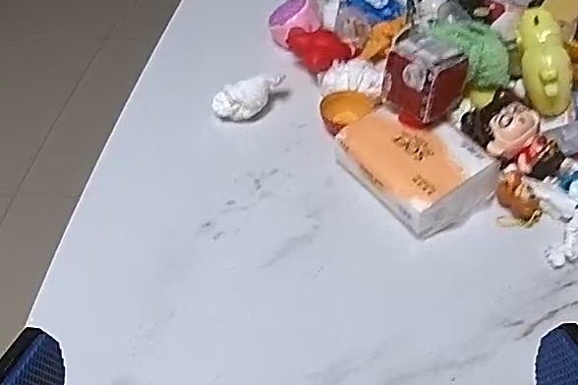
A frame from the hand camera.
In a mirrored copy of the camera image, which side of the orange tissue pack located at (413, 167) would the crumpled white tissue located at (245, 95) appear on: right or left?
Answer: right
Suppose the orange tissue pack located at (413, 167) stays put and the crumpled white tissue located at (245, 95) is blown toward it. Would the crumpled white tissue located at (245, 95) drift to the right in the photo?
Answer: yes
